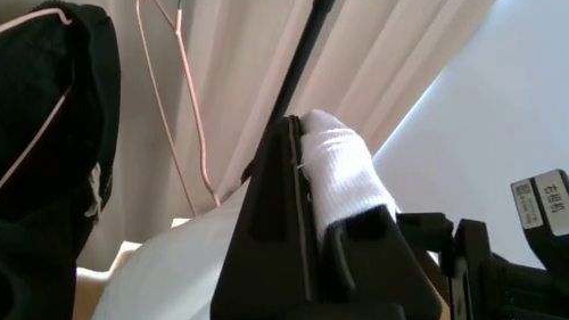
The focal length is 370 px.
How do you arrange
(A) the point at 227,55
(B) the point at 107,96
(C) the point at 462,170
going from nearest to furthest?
(B) the point at 107,96
(A) the point at 227,55
(C) the point at 462,170

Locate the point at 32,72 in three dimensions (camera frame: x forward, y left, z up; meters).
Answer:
(0.364, 0.256, 0.089)

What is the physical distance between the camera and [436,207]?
1.49 metres

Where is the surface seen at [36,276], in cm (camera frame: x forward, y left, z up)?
(40.1, 27.1, -12.7)

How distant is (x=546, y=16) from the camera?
1.05 m

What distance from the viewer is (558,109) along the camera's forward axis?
1.08 metres

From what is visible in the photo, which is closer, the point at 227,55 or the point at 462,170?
the point at 227,55

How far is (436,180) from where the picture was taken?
1475mm

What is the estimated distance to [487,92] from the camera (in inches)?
48.60

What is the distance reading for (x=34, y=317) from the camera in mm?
419

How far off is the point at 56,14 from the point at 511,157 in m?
1.30

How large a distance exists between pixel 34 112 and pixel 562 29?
4.124 ft

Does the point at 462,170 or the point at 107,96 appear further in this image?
the point at 462,170

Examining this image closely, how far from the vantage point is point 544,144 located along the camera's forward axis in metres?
1.13

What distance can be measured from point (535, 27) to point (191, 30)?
3.310 feet

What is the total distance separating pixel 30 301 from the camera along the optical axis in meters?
0.40

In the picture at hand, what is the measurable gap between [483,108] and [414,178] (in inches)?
16.27

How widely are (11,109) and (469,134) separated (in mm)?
1336

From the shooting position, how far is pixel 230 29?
669 millimetres

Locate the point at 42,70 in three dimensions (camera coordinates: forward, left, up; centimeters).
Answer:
(37.5, 25.3, 9.4)

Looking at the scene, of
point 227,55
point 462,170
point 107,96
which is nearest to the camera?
point 107,96

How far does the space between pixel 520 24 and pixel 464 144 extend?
431mm
